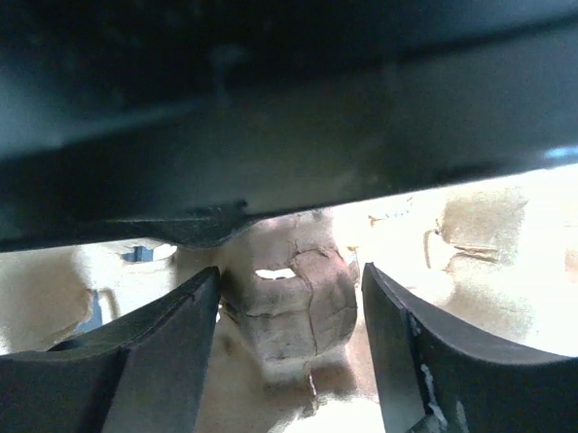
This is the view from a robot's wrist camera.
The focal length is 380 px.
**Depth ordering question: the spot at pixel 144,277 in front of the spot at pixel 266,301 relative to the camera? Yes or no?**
no

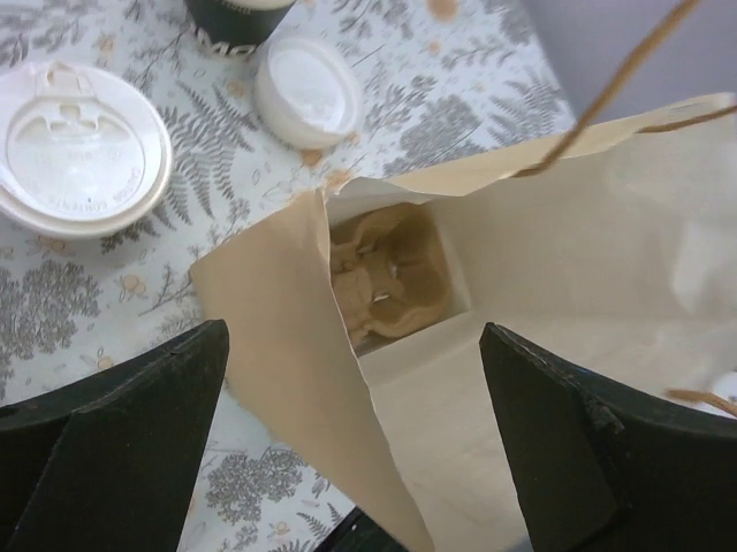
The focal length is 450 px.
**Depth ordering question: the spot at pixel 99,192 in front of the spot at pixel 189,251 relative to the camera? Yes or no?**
yes

